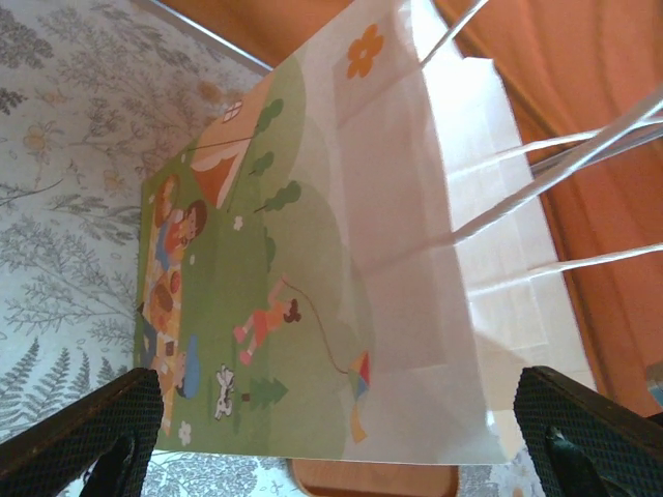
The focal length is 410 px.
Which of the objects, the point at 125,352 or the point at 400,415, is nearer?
the point at 400,415

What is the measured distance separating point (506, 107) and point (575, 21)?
415mm

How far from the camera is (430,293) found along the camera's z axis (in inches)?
5.43

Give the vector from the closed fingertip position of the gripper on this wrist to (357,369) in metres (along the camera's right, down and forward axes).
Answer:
(0.008, 0.015, 0.062)

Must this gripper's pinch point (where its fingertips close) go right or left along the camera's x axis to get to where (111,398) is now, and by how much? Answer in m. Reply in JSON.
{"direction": "left", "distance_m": 0.043}

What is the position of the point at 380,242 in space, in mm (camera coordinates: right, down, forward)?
(19, -2, 157)

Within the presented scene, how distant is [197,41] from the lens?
17.41 inches

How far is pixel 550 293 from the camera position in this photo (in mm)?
213

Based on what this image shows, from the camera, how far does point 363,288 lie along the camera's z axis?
16.1cm

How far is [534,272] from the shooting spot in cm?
21.9

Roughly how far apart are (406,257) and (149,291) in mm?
221

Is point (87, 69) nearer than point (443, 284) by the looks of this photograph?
No

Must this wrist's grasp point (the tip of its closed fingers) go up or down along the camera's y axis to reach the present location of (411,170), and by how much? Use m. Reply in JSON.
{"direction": "up", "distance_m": 0.061}

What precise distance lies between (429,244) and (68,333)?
0.259m

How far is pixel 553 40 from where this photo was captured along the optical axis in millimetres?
557

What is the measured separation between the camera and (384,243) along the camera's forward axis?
0.155 metres

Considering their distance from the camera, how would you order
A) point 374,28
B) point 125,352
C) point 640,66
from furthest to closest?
point 640,66 > point 125,352 > point 374,28

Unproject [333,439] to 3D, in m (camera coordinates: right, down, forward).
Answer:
(0.000, 0.075, 0.157)

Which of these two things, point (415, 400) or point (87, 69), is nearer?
point (415, 400)

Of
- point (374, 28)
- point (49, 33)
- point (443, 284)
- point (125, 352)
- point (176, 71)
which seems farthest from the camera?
point (176, 71)

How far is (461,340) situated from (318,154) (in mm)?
107

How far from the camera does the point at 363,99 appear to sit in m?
0.174

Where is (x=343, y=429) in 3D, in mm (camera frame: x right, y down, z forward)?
(4, 70, 156)

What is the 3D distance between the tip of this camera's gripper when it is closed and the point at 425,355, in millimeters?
51

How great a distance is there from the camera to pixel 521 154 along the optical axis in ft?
0.792

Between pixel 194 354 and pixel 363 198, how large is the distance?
14.6 centimetres
